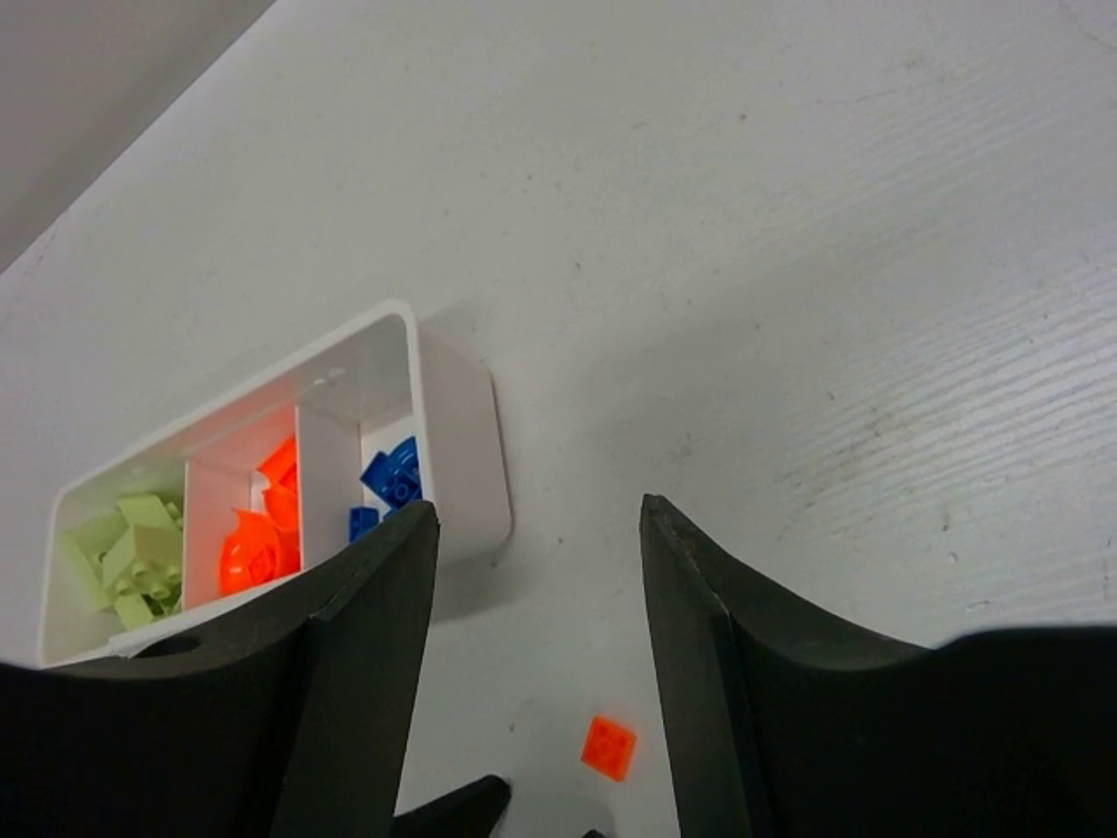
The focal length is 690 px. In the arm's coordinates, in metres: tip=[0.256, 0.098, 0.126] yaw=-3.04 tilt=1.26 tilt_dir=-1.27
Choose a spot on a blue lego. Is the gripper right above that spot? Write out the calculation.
Blue lego: at (390, 475)
Where the gripper would land: (720, 564)
Gap right in the image ≈ -0.129 m
Gap up in the image ≈ 0.044 m
Image right, in the arm's axes = (cos(yaw), sin(yaw)) = (cos(-3.04), sin(-3.04)) = (-0.995, -0.101)
Image up, in the arm's axes = (-sin(yaw), cos(yaw)) = (0.101, -0.995)
Move = gap right * image right + gap up * image up = -0.129 * (-0.995, -0.101) + 0.044 * (0.101, -0.995) = (0.133, -0.031) m
Target = tip + move = (0.256, 0.098) + (0.133, -0.031) = (0.389, 0.067) m
Length of the move = sqrt(0.133^2 + (-0.031)^2) = 0.137 m
Lined up (within 0.02 m)? 0.137 >= 0.02, so no
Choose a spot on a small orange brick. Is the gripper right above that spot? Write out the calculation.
Small orange brick: at (611, 742)
Where the gripper would land: (720, 564)
Gap right in the image ≈ -0.045 m
Gap up in the image ≈ -0.058 m
Image right, in the arm's axes = (cos(yaw), sin(yaw)) = (cos(-3.04), sin(-3.04)) = (-0.995, -0.101)
Image up, in the arm's axes = (-sin(yaw), cos(yaw)) = (0.101, -0.995)
Move = gap right * image right + gap up * image up = -0.045 * (-0.995, -0.101) + (-0.058) * (0.101, -0.995) = (0.039, 0.062) m
Target = tip + move = (0.256, 0.098) + (0.039, 0.062) = (0.295, 0.160) m
Length of the move = sqrt(0.039^2 + 0.062^2) = 0.073 m
Lined up (within 0.02 m)? 0.073 >= 0.02, so no
